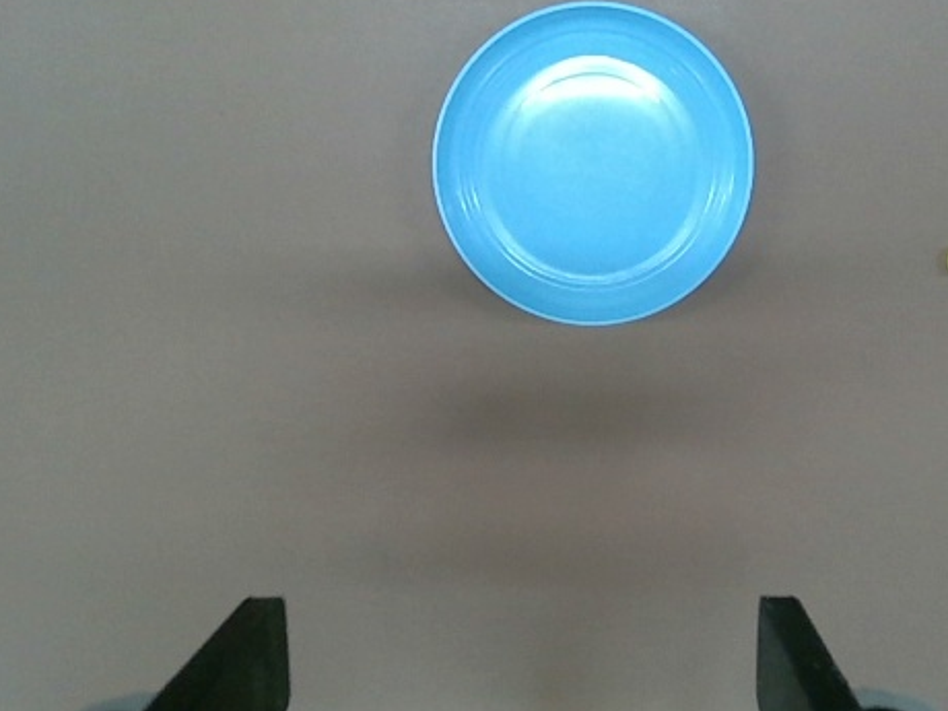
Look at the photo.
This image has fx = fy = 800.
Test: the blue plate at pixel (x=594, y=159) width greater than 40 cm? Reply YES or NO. NO
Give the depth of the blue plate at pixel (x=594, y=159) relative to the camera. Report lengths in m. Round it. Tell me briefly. The z-distance from the camera to the blue plate at pixel (x=594, y=159) is 0.51 m.
